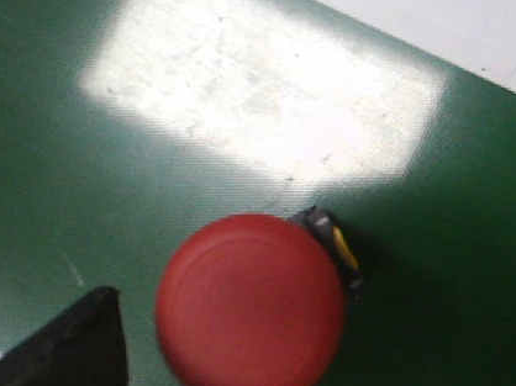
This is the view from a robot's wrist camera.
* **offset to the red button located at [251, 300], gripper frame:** left by 1.4 centimeters, up by 1.0 centimeters, back by 0.5 centimeters
